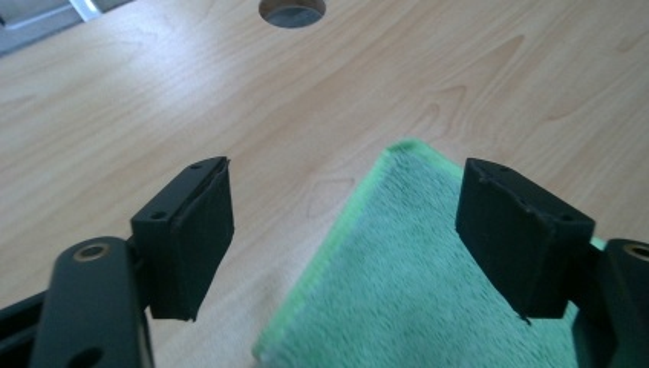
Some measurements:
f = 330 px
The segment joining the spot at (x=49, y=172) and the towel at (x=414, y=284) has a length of 196 mm.
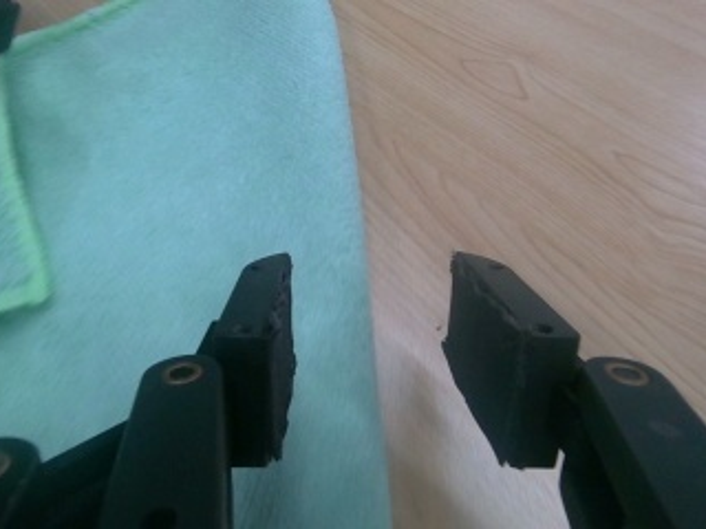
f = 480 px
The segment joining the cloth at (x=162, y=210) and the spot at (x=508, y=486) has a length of 137 mm.
